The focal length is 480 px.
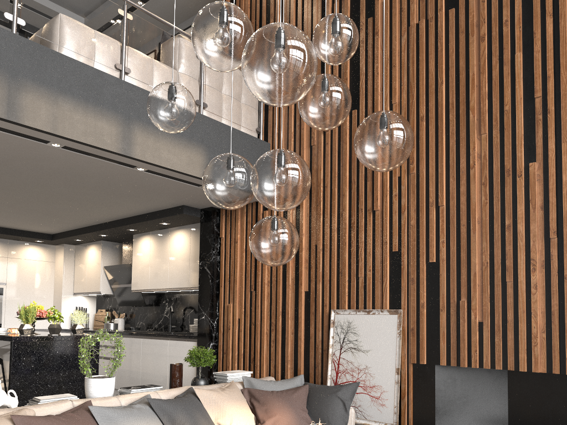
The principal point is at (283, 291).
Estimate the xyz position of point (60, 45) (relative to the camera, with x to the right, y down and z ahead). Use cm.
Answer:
(-164, -182, 357)

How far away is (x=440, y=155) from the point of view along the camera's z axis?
3.96 meters

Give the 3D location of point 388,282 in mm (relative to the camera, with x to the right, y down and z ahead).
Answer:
(924, -78, 4244)

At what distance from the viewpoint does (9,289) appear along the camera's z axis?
24.9 ft

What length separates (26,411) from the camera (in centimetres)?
277

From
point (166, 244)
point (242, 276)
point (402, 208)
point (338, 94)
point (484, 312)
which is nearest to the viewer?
point (338, 94)

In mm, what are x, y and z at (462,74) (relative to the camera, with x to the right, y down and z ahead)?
(1442, -1747, 3902)

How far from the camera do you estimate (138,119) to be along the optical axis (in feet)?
13.0

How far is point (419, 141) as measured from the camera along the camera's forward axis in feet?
13.5

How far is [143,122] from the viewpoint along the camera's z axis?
13.1 ft

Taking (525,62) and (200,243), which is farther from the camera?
(200,243)

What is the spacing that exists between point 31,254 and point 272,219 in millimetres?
6930

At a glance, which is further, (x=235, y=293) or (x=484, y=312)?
(x=235, y=293)

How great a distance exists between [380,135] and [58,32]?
9.68 feet

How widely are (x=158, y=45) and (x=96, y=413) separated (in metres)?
3.17

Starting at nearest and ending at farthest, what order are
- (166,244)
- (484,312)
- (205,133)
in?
(484,312), (205,133), (166,244)

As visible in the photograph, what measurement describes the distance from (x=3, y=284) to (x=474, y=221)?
22.9 ft

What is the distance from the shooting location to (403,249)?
13.6ft

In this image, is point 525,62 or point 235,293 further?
point 235,293

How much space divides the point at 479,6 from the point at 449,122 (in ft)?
2.98

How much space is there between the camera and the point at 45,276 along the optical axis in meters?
8.01

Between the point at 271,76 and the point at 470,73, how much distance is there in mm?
3078

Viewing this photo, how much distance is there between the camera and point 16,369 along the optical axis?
15.4 feet
